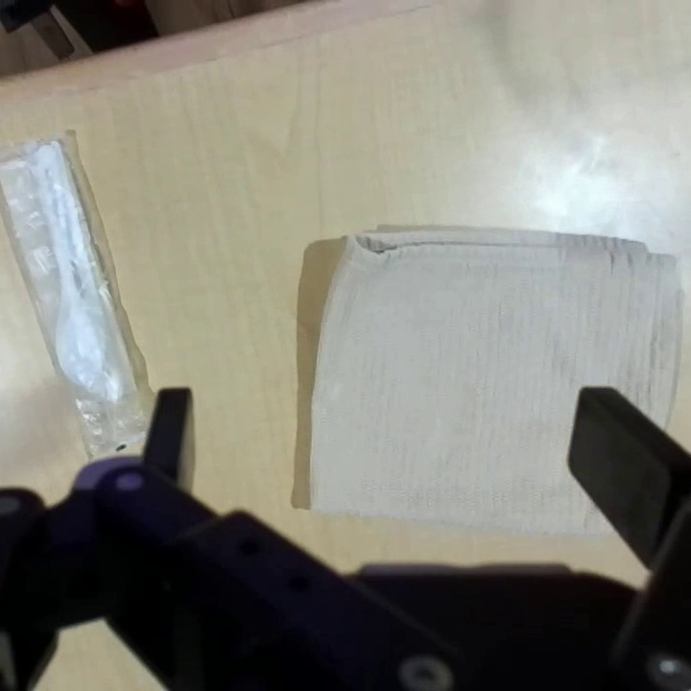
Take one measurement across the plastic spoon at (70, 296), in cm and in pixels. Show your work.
Real size ≈ 5.0 cm
Edges: (35, 307), (111, 284)
Size in pixels = √((111 - 35)² + (307 - 284)²) = 79 px
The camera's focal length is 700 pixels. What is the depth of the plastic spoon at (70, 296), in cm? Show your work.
Distance = focal length × real size / size in pixels = 700 × 5.0 / 79 = 44.3 cm
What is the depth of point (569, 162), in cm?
44.4
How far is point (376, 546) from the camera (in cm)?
47.4
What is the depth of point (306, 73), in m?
0.438
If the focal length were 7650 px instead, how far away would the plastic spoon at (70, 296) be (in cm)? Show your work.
Distance = focal length × real size / size in pixels = 7650 × 5.0 / 79 = 484.2 cm
